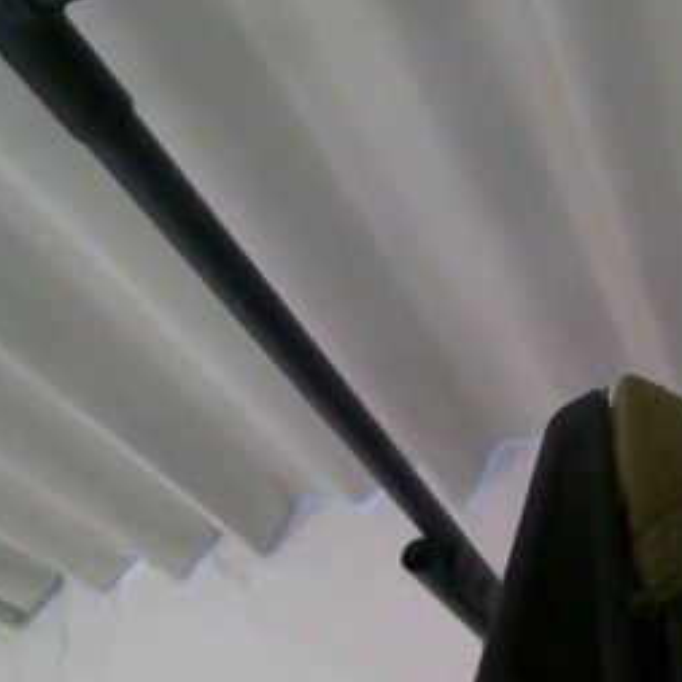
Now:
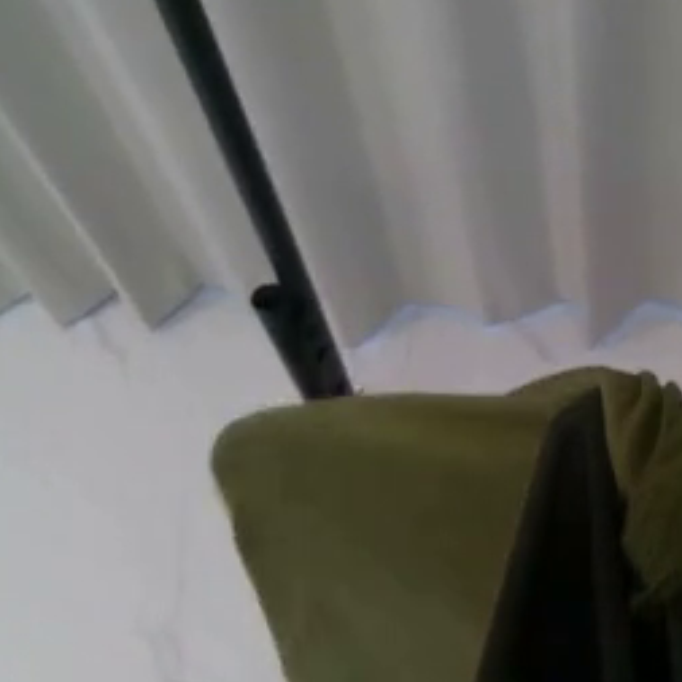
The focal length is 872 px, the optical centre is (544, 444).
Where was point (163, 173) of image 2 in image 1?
[236, 402]
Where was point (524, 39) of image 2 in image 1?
[548, 170]
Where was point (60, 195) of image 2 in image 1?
[148, 454]
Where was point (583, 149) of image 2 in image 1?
[637, 253]
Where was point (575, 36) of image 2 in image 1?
[600, 153]
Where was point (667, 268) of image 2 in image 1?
out of view
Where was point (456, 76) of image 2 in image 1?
[492, 226]
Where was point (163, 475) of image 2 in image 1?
out of view
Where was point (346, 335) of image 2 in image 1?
[451, 497]
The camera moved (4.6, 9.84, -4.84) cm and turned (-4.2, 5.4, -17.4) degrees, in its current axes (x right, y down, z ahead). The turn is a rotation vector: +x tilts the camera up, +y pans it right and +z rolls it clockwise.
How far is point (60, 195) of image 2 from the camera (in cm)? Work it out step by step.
In image 1: (148, 454)
Lens distortion: too large to triangulate
Estimated depth ≈ 129.6 cm
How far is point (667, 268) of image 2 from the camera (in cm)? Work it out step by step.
In image 1: out of view, so can't triangulate
Estimated depth ≈ 140.4 cm
